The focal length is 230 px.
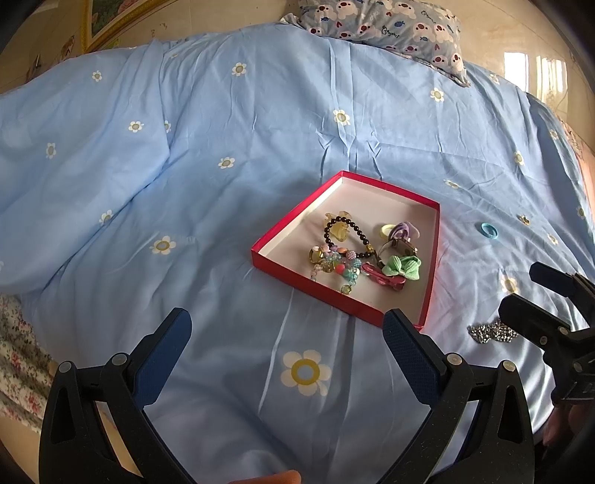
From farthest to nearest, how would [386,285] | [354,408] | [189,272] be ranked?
1. [189,272]
2. [386,285]
3. [354,408]

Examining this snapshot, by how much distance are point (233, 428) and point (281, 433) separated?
0.049 metres

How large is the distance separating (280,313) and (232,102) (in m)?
0.602

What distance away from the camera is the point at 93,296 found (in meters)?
0.278

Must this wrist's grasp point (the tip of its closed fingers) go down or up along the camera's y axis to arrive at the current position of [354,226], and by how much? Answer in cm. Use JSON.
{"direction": "up", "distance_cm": 6.0}

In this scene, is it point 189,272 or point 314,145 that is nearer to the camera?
point 189,272

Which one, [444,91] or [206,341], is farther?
[444,91]

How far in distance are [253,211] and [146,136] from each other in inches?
19.81

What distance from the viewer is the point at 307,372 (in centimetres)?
18.6

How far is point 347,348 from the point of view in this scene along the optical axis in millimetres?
204

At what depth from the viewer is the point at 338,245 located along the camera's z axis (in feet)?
1.042

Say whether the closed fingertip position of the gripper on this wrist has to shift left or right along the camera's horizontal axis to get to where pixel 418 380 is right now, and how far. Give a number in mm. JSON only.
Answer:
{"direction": "right", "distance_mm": 52}

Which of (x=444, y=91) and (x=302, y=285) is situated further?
(x=444, y=91)

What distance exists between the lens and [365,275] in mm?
271

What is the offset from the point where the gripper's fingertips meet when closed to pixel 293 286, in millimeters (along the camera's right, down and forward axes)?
(8, 13, 131)

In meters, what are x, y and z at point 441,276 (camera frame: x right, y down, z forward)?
(0.210, 0.043, 0.258)

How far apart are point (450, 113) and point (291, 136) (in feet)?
1.577

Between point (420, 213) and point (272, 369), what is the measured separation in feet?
1.190

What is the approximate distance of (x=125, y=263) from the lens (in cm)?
33.8

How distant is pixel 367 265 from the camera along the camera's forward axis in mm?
273

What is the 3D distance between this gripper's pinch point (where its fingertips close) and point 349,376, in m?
0.114

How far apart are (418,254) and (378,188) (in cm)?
17.8

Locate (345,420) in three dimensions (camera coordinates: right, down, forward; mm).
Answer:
(50, 148, 147)

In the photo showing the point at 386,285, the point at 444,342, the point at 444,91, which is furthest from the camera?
the point at 444,91

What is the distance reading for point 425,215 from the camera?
1.204 feet

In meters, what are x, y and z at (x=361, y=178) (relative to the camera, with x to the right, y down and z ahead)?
(0.150, -0.135, 0.432)

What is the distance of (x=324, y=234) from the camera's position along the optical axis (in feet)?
1.032
